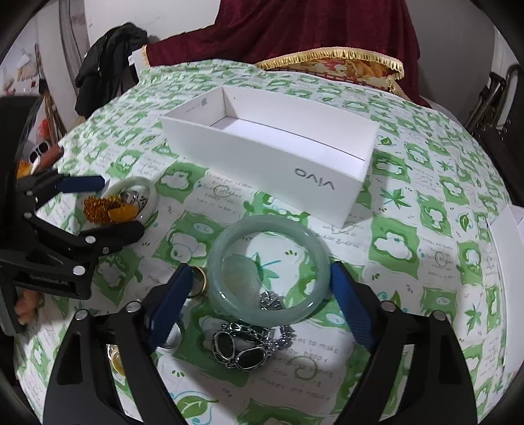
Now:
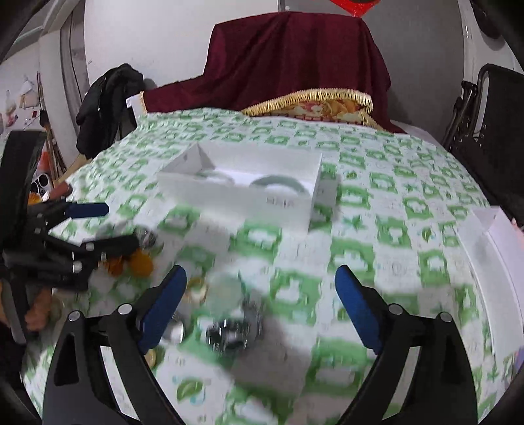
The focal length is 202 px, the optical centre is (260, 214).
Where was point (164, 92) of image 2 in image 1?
[169, 44]
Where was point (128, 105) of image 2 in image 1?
[131, 63]
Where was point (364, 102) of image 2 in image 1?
[395, 67]
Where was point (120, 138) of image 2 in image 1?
[120, 95]
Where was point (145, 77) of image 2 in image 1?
[149, 35]
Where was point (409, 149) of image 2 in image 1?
[438, 126]
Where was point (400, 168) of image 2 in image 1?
[433, 143]
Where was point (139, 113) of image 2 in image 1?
[141, 67]
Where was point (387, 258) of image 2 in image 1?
[430, 245]
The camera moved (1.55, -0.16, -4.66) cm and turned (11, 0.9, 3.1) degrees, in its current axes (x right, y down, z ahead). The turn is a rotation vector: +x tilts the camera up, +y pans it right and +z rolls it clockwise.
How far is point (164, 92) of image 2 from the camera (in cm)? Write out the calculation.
In image 1: (169, 44)
Lens distortion: too large to triangulate
Depth by eye ≈ 48.3 cm
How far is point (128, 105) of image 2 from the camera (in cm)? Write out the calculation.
In image 1: (131, 63)
Lens distortion: too large to triangulate
Depth by eye ≈ 76.9 cm
